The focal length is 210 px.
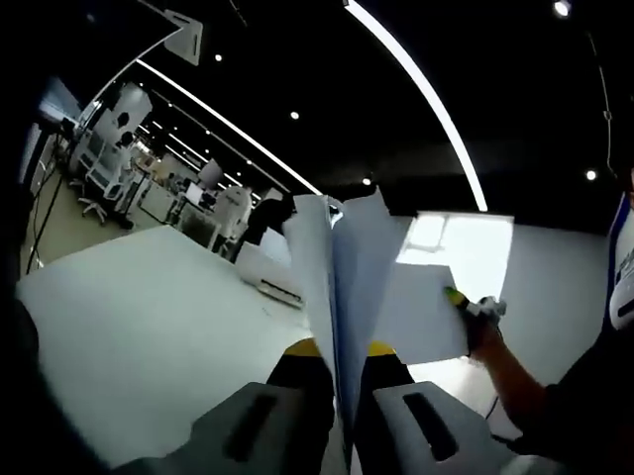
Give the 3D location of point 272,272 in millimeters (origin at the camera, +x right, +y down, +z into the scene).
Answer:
(-265, 148, 860)

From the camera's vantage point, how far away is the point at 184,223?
1.624 metres

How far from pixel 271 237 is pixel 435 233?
2.732 metres

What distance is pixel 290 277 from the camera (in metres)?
0.911

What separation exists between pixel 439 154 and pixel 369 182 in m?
1.297

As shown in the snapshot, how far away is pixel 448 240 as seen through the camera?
2.820 meters

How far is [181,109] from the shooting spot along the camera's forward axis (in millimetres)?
3461

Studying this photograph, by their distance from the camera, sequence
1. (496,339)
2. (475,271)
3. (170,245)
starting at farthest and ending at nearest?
1. (475,271)
2. (170,245)
3. (496,339)

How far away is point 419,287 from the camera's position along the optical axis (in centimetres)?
39.4

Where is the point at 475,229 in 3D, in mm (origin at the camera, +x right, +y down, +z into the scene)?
(2058, -132, 2555)

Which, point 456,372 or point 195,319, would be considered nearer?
point 195,319

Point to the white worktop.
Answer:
[148,336]

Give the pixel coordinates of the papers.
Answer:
(347, 287)

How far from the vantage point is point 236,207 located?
256.5cm

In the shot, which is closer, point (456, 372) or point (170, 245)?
point (170, 245)

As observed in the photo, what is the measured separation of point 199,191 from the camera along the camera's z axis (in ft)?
8.884

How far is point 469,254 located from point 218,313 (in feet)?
9.741

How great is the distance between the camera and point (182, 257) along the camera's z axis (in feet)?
1.728

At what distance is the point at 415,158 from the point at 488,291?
2059 millimetres
